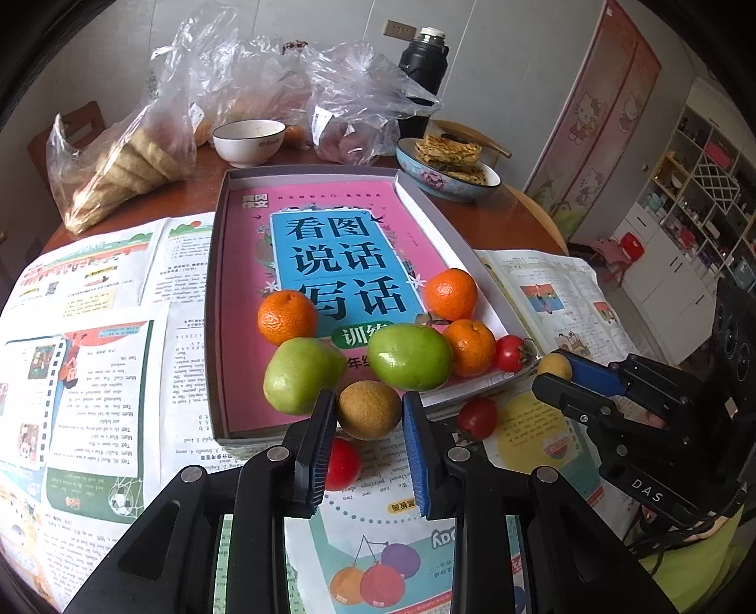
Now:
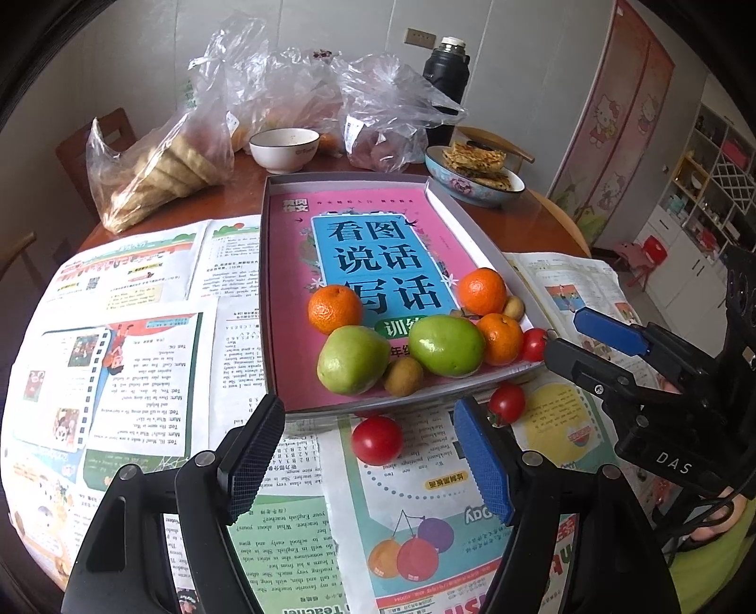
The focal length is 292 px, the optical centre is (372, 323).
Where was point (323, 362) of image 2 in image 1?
[269, 378]
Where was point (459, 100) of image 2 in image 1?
[435, 92]
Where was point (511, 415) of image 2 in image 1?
[483, 430]
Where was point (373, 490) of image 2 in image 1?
[331, 515]
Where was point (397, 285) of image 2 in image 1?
[358, 287]
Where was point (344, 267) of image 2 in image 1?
[301, 268]
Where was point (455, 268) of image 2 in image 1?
[422, 268]
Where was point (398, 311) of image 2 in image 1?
[357, 316]
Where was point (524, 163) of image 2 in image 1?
[501, 158]
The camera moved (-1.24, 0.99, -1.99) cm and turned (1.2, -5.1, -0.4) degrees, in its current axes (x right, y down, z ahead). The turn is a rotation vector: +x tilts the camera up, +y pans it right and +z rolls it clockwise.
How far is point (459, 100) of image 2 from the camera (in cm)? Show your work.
In image 1: (435, 92)
Lens distortion: too large to triangulate
Estimated depth ≈ 49.4 cm
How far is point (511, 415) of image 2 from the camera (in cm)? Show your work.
In image 1: (483, 430)
Lens distortion: too large to triangulate
Estimated depth ≈ 18.4 cm
